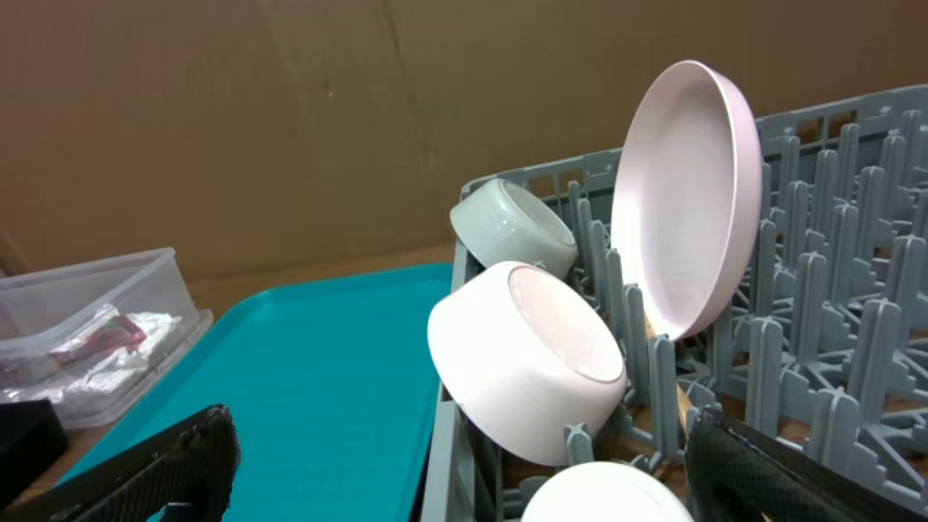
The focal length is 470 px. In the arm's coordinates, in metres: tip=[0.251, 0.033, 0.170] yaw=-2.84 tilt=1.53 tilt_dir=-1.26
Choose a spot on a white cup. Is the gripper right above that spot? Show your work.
White cup: pixel (527, 355)
Going straight down, the gripper lands: below the picture
Gap right in the picture ≈ 0.016 m
Gap up in the picture ≈ 0.109 m
Picture right, in the arm's axes = (cos(yaw), sin(yaw)) = (cos(-2.84), sin(-2.84)) = (-0.955, -0.297)
Picture up, in the arm's axes = (-sin(yaw), cos(yaw)) = (0.297, -0.955)
Move = gap right × picture right + gap up × picture up = 0.016 × (-0.955, -0.297) + 0.109 × (0.297, -0.955) = (0.017, -0.109) m
New position = tip + move = (0.251, 0.033) + (0.017, -0.109) = (0.268, -0.076) m
Length of the move = √(0.017² + (-0.109)²) = 0.110 m
Lined up (within 0.02 m)? 0.110 ≥ 0.02, so no
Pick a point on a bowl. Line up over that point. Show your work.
Bowl: pixel (688, 176)
Going straight down, the gripper lands: below the picture
Gap right in the picture ≈ 0.149 m
Gap up in the picture ≈ 0.246 m
Picture right, in the arm's axes = (cos(yaw), sin(yaw)) = (cos(-2.84), sin(-2.84)) = (-0.955, -0.297)
Picture up, in the arm's axes = (-sin(yaw), cos(yaw)) = (0.297, -0.955)
Move = gap right × picture right + gap up × picture up = 0.149 × (-0.955, -0.297) + 0.246 × (0.297, -0.955) = (-0.069, -0.279) m
New position = tip + move = (0.251, 0.033) + (-0.069, -0.279) = (0.182, -0.246) m
Length of the move = √((-0.069)² + (-0.279)²) = 0.287 m
Already lined up (within 0.02 m)? 0.287 ≥ 0.02, so no
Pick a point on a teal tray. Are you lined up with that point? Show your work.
Teal tray: pixel (311, 360)
Going straight down, the gripper lands: below the picture
Gap right in the picture ≈ -0.196 m
Gap up in the picture ≈ 0.301 m
Picture right, in the arm's axes = (cos(yaw), sin(yaw)) = (cos(-2.84), sin(-2.84)) = (-0.955, -0.297)
Picture up, in the arm's axes = (-sin(yaw), cos(yaw)) = (0.297, -0.955)
Move = gap right × picture right + gap up × picture up = -0.196 × (-0.955, -0.297) + 0.301 × (0.297, -0.955) = (0.277, -0.229) m
New position = tip + move = (0.251, 0.033) + (0.277, -0.229) = (0.528, -0.196) m
Length of the move = √(0.277² + (-0.229)²) = 0.359 m
Lined up (within 0.02 m)? 0.359 ≥ 0.02, so no
